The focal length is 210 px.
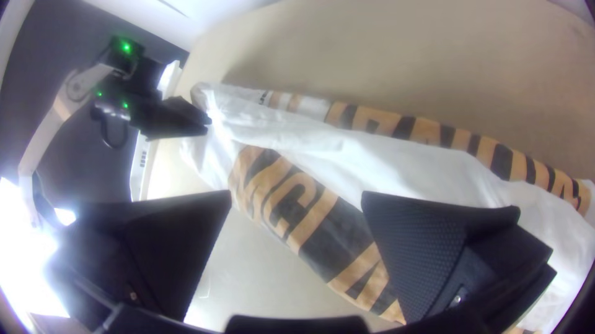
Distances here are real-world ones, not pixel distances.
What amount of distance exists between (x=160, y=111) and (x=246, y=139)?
0.13 meters

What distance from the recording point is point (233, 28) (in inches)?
16.95

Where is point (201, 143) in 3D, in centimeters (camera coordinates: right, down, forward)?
(-15.8, 0.3, 32.4)

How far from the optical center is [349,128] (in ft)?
0.65

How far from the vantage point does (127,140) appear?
956 millimetres

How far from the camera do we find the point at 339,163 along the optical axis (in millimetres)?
179

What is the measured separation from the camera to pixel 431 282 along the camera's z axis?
0.05 m

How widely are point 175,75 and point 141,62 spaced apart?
364mm

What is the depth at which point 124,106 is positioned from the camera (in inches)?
9.28

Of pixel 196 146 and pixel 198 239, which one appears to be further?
pixel 196 146

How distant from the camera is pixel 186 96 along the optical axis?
483 mm

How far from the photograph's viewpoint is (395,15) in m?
0.20

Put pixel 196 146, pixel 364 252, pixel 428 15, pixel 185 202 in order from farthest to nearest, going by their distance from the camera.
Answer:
pixel 196 146
pixel 428 15
pixel 364 252
pixel 185 202

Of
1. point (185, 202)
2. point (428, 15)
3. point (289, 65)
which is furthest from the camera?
point (289, 65)

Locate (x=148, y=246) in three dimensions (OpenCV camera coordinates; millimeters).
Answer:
(-44, 31, 45)

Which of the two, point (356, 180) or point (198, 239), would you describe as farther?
point (356, 180)

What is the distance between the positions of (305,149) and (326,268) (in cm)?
10.9

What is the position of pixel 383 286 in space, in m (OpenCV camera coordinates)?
(0.069, 0.117, 0.132)

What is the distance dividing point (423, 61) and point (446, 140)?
8.5 centimetres

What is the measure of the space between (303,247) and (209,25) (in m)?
1.11

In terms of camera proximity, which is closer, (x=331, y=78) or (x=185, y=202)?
(x=185, y=202)

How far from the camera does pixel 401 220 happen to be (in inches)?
2.72

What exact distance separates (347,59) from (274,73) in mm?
114
